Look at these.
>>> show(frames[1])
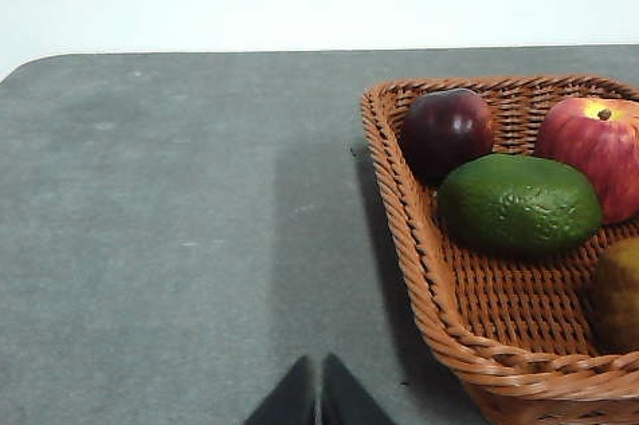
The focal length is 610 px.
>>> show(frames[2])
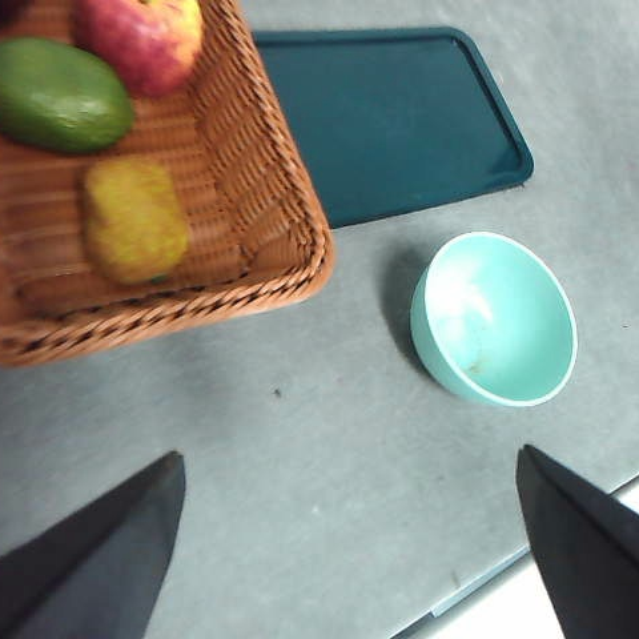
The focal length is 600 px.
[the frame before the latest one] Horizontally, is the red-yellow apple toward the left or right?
Right
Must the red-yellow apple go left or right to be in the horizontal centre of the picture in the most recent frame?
Right
